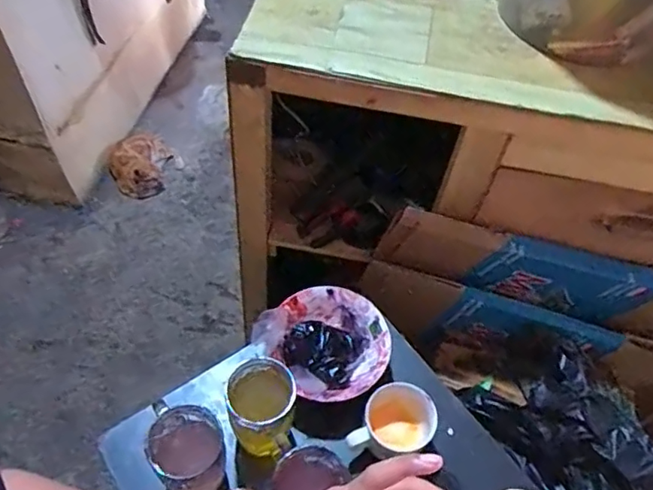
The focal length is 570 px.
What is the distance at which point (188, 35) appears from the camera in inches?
101.03

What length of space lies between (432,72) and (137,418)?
54.8 centimetres

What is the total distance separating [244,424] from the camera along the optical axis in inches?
22.72

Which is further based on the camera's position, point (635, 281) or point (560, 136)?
point (635, 281)

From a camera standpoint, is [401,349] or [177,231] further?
[177,231]

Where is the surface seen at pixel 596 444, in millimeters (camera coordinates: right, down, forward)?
(337, 249, 707)

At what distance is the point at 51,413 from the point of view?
1.508 m

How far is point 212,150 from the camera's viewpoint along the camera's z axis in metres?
2.056

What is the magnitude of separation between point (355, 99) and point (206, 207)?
1.293 metres

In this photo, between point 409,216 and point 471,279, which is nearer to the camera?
point 409,216

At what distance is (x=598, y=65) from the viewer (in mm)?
674

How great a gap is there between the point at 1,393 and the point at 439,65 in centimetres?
147.9

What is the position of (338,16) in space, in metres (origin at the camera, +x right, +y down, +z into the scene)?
(0.015, -0.290, 0.719)

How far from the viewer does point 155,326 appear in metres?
1.616

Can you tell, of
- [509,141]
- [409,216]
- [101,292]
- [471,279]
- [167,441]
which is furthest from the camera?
[101,292]

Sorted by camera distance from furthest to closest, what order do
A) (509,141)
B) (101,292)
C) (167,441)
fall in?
(101,292), (509,141), (167,441)

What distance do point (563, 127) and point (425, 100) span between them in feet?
0.516

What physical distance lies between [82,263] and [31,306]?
0.199m

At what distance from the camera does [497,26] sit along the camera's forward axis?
2.380ft

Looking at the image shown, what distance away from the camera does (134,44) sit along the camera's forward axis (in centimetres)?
207.5

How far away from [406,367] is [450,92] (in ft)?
1.137

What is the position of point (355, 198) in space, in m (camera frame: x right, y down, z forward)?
(0.047, -0.078, 0.937)

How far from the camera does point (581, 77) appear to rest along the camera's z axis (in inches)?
27.22
